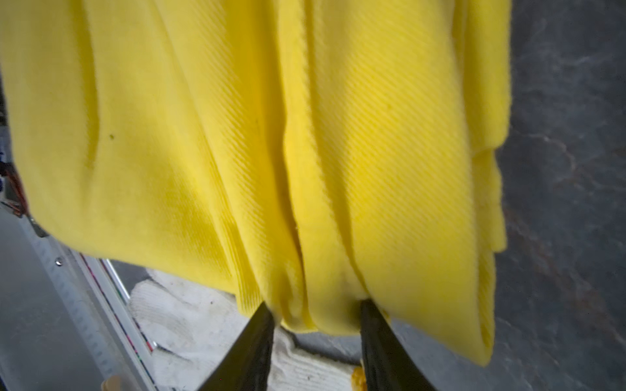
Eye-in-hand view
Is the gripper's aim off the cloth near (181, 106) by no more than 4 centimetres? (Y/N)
N.
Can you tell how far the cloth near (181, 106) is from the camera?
Roughly 7.6 centimetres.
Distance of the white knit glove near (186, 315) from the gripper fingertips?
Roughly 13.0 centimetres.
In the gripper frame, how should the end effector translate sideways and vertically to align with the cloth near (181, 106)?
Left by 4.6 centimetres, then up by 7.9 centimetres.
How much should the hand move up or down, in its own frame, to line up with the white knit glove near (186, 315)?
Down by 6.8 centimetres.
